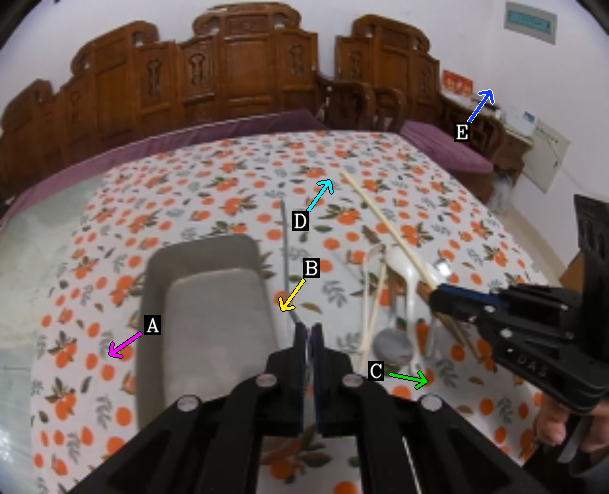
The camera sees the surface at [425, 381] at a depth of 0.205m.
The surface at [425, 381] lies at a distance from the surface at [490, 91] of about 2.116m.
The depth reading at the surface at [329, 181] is 0.455m.
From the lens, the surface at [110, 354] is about 0.200m away.
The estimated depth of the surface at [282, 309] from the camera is 0.262m.
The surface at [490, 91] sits 1.245m from the camera.
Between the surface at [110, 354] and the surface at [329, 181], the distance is 0.435m.
